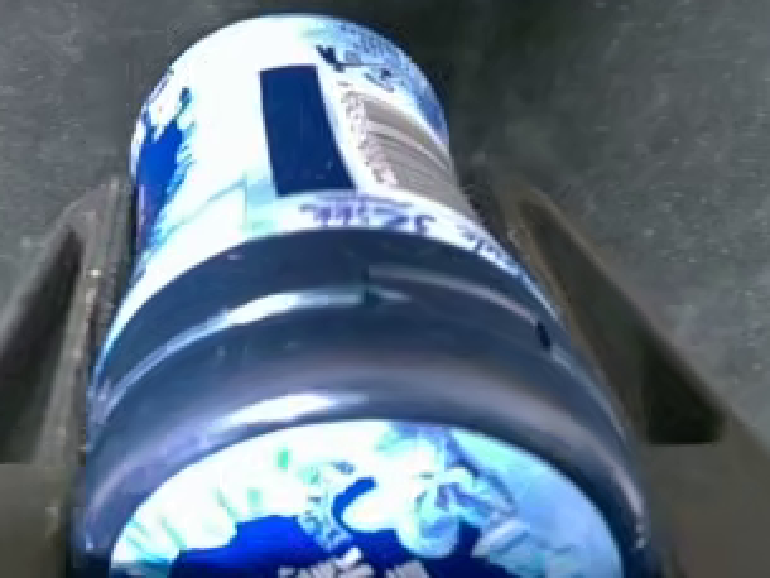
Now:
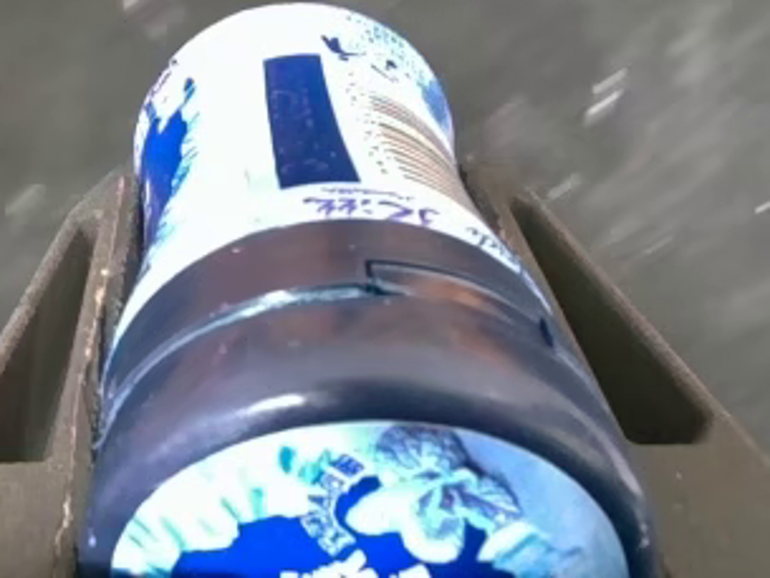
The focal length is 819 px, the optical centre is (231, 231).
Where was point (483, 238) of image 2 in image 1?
on the gripper
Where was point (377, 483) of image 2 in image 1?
moved
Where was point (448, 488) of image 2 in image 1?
moved
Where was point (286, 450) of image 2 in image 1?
moved
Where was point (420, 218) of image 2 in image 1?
on the gripper
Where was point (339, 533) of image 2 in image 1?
moved
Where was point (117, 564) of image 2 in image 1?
on the gripper
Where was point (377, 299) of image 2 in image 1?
on the gripper
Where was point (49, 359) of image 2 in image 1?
on the gripper
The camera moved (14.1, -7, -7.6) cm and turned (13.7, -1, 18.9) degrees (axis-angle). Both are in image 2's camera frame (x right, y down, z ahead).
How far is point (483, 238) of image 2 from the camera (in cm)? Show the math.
In image 1: it moves with the camera, so can't triangulate
Depth ≈ 7.3 cm
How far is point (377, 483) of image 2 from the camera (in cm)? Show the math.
In image 1: it moved, so can't triangulate
Depth ≈ 5.6 cm
